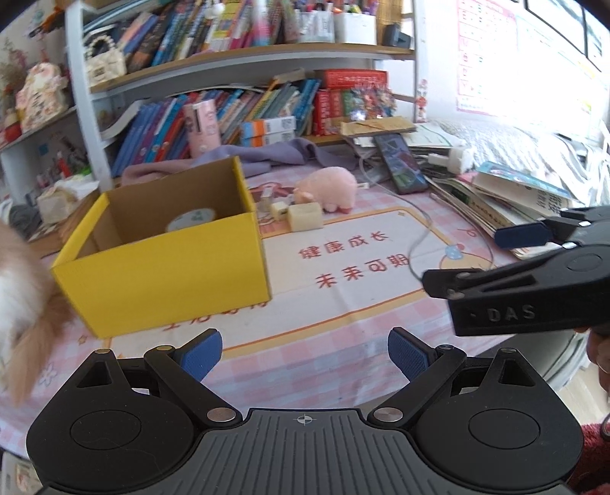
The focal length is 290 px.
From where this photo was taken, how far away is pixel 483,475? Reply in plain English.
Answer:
From where the picture was taken, pixel 483,475 is about 3.5 cm away.
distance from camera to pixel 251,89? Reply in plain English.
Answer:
In camera coordinates, pixel 251,89 has a depth of 67.7 cm.
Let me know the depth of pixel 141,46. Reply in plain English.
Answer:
Along the camera's viewing axis, pixel 141,46 is 49.4 cm out.
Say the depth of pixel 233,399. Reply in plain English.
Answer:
From the lens, pixel 233,399 is about 26.5 cm away.
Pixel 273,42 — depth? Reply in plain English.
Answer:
In camera coordinates, pixel 273,42 has a depth of 60.9 cm.
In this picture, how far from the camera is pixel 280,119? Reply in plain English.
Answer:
From where the picture was taken, pixel 280,119 is about 70.7 cm away.
